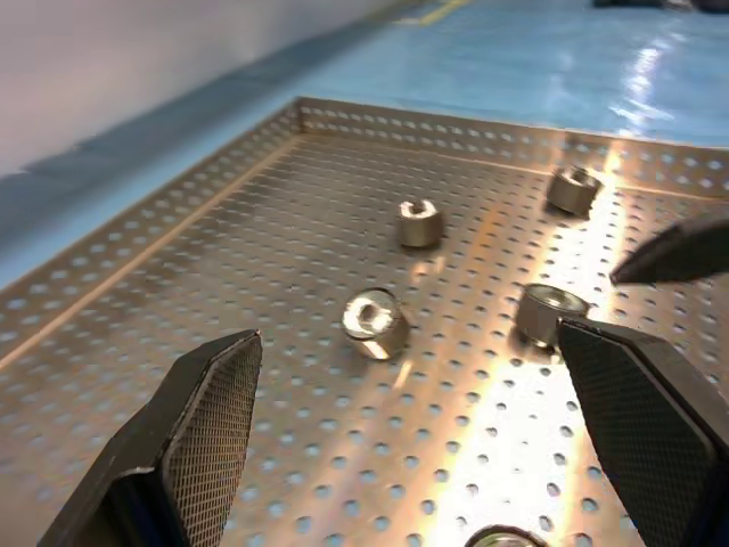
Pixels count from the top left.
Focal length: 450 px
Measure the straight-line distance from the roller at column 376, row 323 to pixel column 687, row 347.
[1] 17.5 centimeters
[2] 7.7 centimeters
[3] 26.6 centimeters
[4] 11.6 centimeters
1
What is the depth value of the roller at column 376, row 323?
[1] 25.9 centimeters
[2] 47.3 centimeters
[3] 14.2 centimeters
1
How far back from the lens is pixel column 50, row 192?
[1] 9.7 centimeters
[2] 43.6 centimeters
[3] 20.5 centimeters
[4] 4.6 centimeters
2
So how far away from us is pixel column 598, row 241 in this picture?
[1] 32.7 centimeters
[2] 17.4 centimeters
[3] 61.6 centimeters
1
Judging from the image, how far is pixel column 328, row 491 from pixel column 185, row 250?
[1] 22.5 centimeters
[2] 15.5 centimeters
1
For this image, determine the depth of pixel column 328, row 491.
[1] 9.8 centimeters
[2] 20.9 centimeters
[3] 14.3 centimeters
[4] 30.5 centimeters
2
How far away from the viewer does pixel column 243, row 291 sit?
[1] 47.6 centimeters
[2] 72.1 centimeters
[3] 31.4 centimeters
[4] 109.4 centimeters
3
